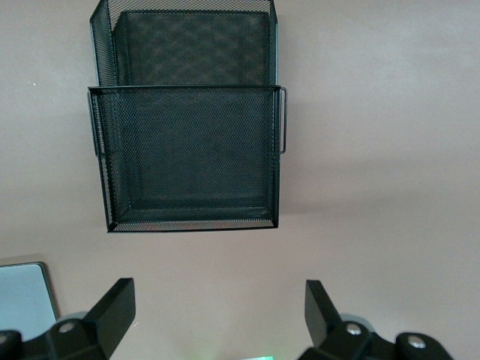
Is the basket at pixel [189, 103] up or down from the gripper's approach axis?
up
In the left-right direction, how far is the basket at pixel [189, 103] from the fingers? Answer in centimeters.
6.9 to the left
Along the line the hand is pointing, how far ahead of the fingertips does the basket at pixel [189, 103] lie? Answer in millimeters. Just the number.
311
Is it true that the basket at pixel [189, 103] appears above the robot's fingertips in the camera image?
yes
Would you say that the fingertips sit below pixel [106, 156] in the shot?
yes
